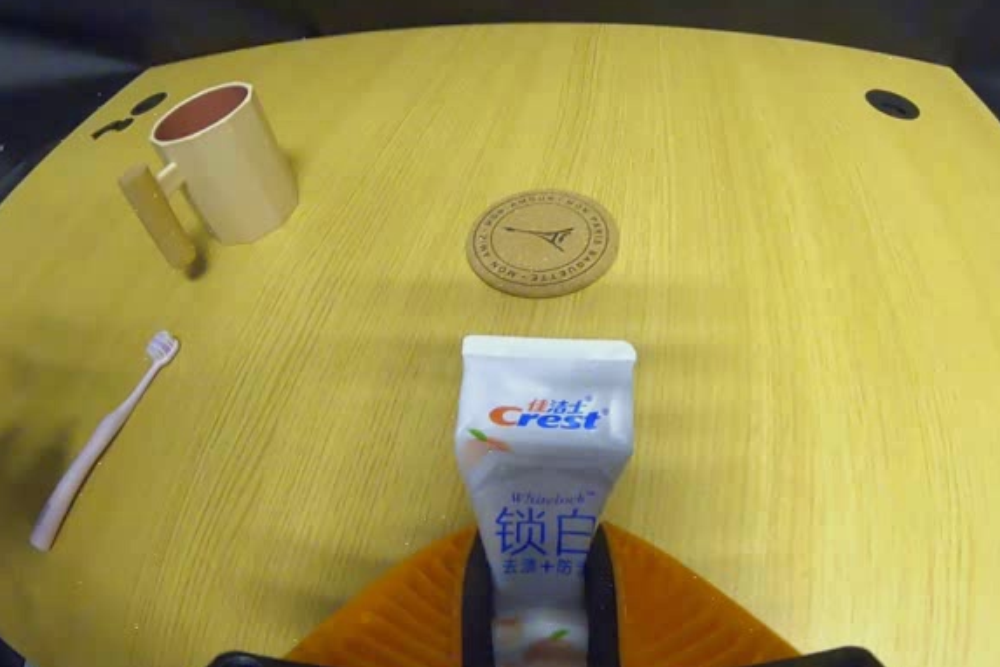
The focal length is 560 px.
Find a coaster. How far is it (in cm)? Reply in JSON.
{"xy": [543, 245], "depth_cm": 34.8}
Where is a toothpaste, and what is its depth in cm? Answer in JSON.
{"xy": [545, 432], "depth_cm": 11.8}
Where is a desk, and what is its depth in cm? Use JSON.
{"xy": [882, 379], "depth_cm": 25.9}
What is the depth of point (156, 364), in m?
0.303
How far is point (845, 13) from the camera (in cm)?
46.0
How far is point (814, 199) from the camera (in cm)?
35.5
